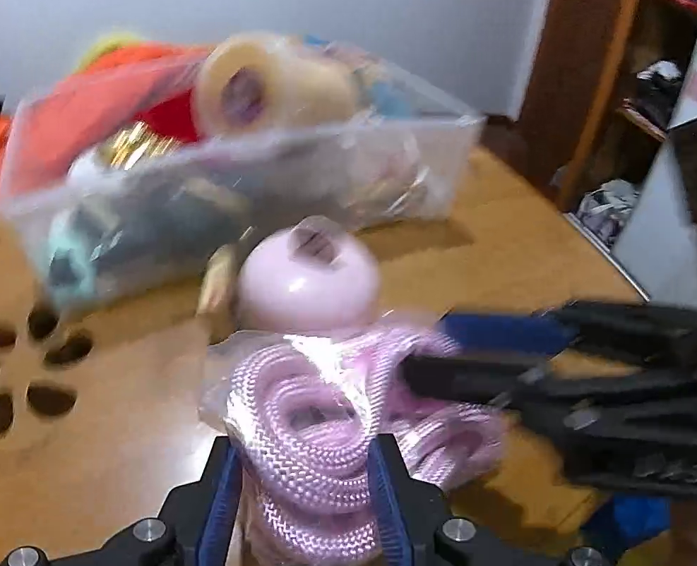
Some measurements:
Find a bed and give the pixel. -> I can't tell, because I don't see any bed.
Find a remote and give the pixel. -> No remote in view, so I can't say.
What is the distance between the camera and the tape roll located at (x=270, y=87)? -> It's about 0.187 m away.
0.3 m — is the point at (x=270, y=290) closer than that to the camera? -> yes
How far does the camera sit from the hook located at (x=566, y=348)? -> I can't see the hook here.
